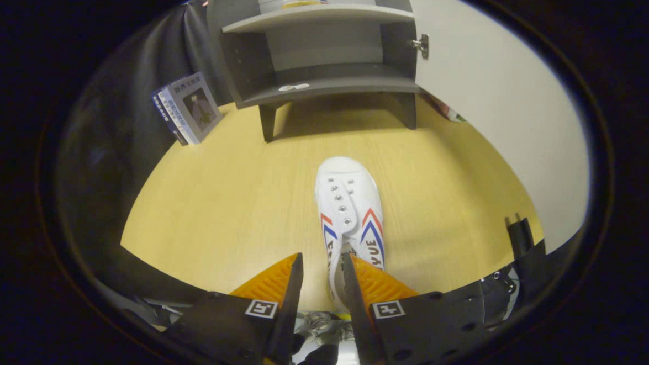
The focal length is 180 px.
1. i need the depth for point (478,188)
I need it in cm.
24.9 cm.
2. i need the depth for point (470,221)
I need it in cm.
21.7 cm.
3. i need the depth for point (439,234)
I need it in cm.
21.8 cm.
